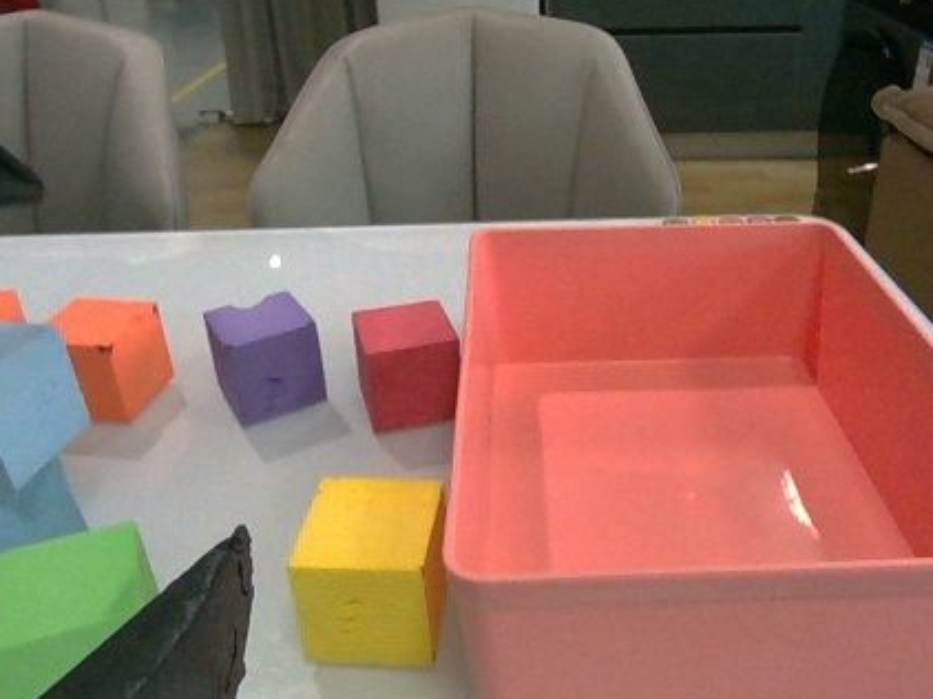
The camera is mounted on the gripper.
[request] Move the end effector until it points at the pink plastic bin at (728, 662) — how far in each direction, sideways and vertical (cm)? Roughly is fine. Write numbers in words.
[reply] Right by eight centimetres, then down by twenty-one centimetres.
[request] How much more must the gripper move forward for its fingers to be level with the pink plastic bin (cm)? Roughly is fine. Write numbers in words.
[reply] Sixteen centimetres.
